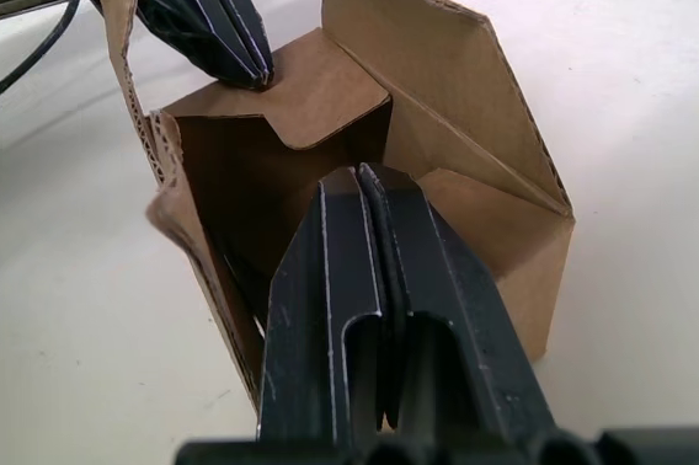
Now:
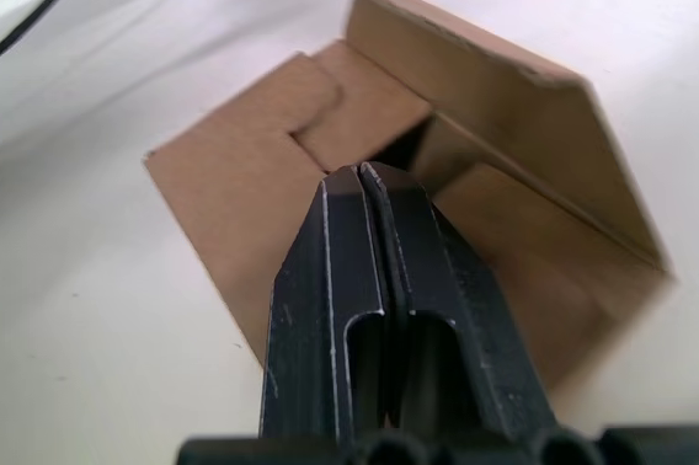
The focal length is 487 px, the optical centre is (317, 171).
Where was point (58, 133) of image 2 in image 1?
[52, 139]
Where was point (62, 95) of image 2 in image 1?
[59, 105]
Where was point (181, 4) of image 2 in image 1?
hidden
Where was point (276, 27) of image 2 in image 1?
hidden
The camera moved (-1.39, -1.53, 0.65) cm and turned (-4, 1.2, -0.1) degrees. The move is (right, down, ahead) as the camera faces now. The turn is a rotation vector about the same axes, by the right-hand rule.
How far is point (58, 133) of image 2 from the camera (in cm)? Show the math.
Same point in image 1: (52, 139)
Lens distortion: small
With the camera's turn undone = (52, 139) rotated by (4, -1.2, 0.1) degrees = (37, 104)
Parallax in y = 104 - 133 = -29 px
Pixels from centre = 104 - 171 = -67 px
Depth = (focal length * move down - pixels from centre * move ahead) / parallax = (487 * (-1.53) - (-67) * 0.65) / (-29) = (-745.11 - (-43.55)) / (-29) = -701.56 / (-29) = 24.2 cm
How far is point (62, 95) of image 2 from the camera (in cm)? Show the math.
Same point in image 1: (59, 105)
Lens distortion: small
With the camera's turn undone = (59, 105) rotated by (4, -1.2, 0.1) degrees = (43, 69)
Parallax in y = 69 - 95 = -26 px
Pixels from centre = 69 - 171 = -102 px
Depth = (focal length * move down - pixels from centre * move ahead) / parallax = (487 * (-1.53) - (-102) * 0.65) / (-26) = (-745.11 - (-66.3)) / (-26) = -678.81 / (-26) = 26.1 cm
